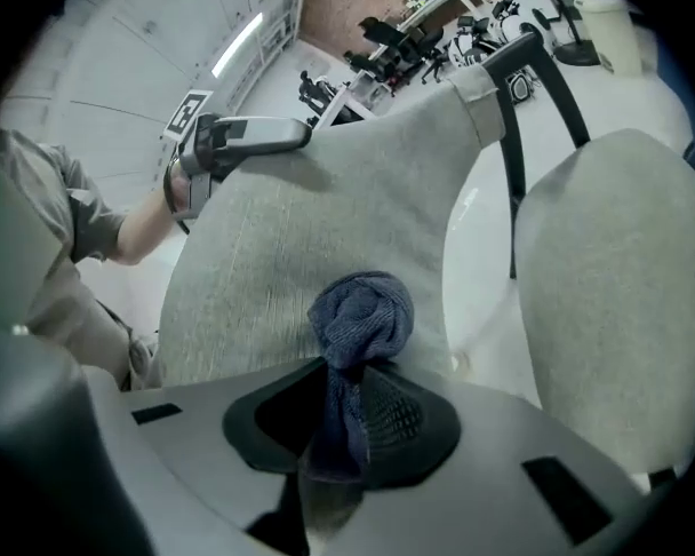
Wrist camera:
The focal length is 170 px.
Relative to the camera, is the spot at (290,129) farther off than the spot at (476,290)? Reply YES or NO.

NO

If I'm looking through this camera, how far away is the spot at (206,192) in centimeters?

14.4 cm

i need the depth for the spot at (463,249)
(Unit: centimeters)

70.5 cm

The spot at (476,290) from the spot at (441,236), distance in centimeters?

58.8 cm

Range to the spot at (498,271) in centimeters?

54.1 cm

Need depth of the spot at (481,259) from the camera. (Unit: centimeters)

61.7 cm

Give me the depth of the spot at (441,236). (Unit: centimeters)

19.2 cm

